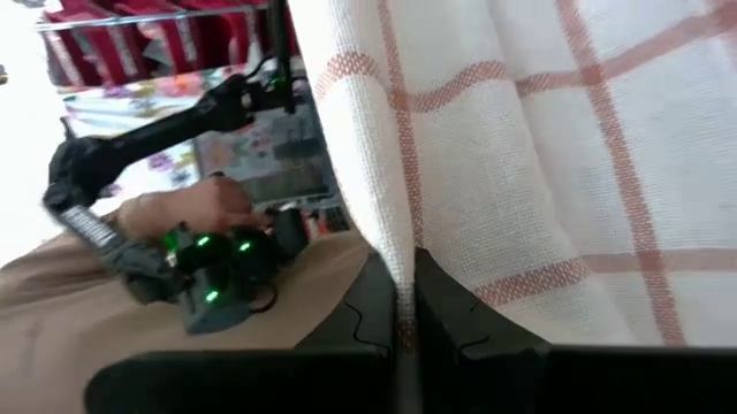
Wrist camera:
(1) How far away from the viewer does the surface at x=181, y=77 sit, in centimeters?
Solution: Approx. 314.8 centimeters
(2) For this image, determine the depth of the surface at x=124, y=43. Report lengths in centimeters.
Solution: Approx. 277.7 centimeters
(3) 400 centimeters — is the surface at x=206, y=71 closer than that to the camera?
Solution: Yes
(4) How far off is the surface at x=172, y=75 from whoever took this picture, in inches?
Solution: Approx. 124.1 inches
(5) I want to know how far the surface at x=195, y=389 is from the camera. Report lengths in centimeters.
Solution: Approx. 3.4 centimeters
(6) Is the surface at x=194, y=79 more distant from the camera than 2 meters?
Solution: Yes
